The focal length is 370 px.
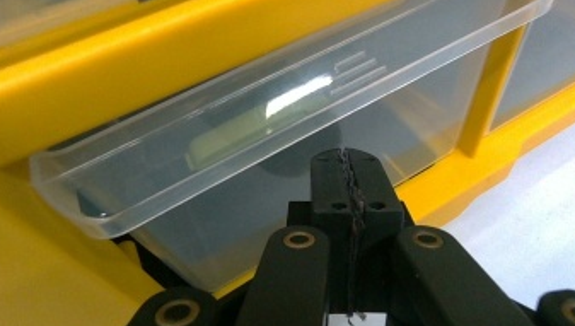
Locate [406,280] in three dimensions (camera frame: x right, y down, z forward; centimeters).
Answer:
(2.2, 2.2, 6.7)

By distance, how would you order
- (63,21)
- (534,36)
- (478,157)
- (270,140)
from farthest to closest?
1. (478,157)
2. (534,36)
3. (270,140)
4. (63,21)

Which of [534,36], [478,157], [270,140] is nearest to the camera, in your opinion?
[270,140]

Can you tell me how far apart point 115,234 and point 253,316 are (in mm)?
28

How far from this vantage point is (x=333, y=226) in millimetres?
78

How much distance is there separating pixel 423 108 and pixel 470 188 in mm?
45

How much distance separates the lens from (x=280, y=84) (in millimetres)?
69

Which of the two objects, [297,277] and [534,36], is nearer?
[297,277]

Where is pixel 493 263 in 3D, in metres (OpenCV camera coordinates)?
(0.081, 0.040, 0.140)

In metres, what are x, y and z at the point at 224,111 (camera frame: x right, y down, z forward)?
(-0.011, -0.009, 0.066)

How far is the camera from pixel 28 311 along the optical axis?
67mm

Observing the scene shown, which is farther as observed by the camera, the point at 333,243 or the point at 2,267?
the point at 333,243

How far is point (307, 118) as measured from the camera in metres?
0.072

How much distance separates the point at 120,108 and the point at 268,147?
0.026 metres

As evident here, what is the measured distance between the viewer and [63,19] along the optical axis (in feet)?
0.163

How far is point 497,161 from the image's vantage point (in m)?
0.142

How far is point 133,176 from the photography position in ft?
0.210

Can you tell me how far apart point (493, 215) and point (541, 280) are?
0.099 ft

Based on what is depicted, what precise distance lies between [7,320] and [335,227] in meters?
0.062

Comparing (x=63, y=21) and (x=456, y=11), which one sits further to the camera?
(x=456, y=11)

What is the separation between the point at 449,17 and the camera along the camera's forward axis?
0.079 metres

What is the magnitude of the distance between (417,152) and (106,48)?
106 millimetres

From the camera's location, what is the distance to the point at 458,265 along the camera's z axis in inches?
2.53
